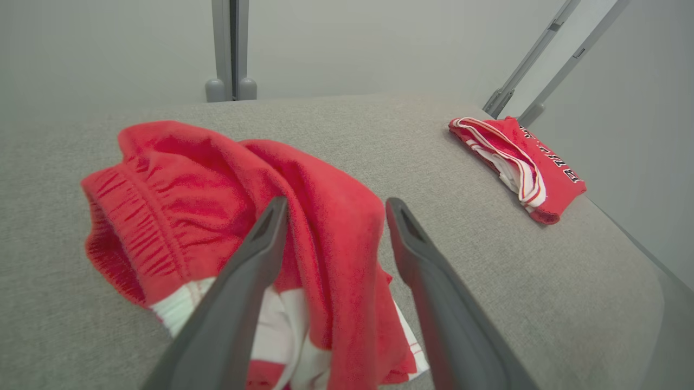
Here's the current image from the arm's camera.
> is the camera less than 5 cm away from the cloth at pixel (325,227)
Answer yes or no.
no
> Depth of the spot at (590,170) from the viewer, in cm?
The camera is 99.3 cm from the spot at (590,170).
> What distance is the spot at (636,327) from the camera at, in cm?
Close to 26.8 cm.
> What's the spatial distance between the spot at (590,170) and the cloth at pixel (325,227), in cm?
Around 130.6 cm.
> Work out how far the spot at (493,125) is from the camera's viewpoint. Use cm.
Roughly 40.8 cm.
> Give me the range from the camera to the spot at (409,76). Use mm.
Around 808 mm.
